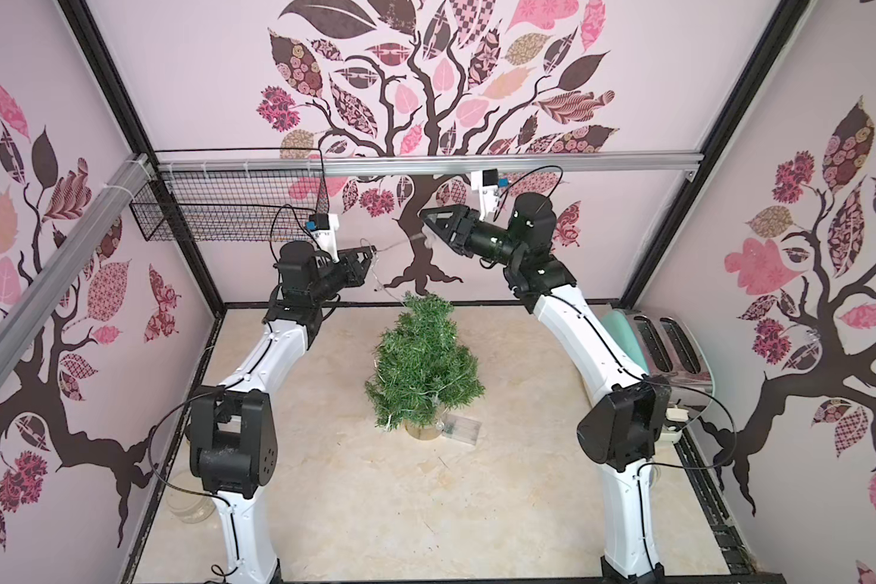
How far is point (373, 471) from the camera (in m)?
0.928
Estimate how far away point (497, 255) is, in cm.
72.7
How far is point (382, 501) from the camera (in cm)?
89.1
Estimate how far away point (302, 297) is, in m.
0.728
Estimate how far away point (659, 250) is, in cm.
111.2
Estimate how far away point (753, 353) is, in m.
0.837
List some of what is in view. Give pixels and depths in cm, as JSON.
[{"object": "small green christmas tree", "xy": [420, 372], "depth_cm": 74.8}, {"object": "clear battery box", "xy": [461, 428], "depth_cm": 98.2}]
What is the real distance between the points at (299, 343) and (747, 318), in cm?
86.5
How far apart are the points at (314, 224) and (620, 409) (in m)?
0.580
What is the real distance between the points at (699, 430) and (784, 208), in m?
0.496
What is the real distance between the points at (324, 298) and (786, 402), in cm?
85.0
